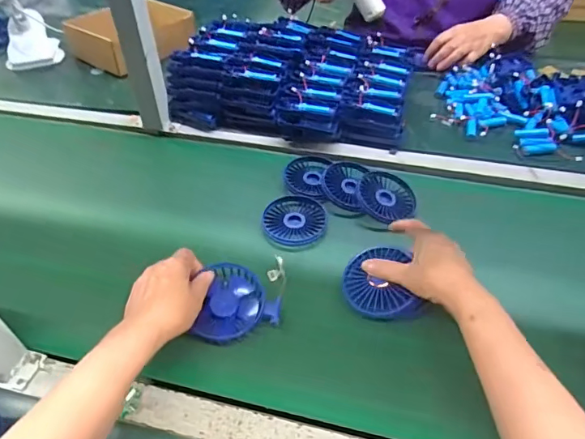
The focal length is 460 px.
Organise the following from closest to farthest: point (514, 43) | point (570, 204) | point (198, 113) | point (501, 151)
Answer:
point (570, 204)
point (501, 151)
point (198, 113)
point (514, 43)

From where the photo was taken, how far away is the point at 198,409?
0.441 m

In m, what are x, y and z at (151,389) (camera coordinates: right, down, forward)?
(-0.139, 0.169, 0.456)

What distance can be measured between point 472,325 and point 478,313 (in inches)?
0.48

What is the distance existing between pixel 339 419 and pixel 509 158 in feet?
1.486

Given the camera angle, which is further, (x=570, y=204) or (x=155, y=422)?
(x=570, y=204)

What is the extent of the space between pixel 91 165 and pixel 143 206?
0.430 feet

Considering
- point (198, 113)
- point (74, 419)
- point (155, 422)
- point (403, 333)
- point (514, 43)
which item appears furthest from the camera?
point (514, 43)

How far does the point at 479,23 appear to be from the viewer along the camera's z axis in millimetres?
838

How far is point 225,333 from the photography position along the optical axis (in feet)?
1.554

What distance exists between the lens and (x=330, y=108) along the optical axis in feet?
2.287

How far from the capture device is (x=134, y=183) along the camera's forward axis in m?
0.976

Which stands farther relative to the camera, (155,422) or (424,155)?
(424,155)

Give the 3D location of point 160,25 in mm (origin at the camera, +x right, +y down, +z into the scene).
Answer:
(-255, -373, 885)

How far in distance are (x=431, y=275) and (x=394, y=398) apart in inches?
5.78

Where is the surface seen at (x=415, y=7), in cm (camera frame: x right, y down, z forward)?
(23.7, -40.9, 89.0)

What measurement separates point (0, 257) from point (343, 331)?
1.975 ft

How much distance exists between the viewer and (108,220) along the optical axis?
991mm

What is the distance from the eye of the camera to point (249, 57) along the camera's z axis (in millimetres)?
752

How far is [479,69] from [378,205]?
1.187 feet

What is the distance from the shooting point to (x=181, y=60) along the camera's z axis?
73.1 centimetres

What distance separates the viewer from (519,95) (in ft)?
2.442

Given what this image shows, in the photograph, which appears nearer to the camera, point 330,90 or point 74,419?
point 74,419
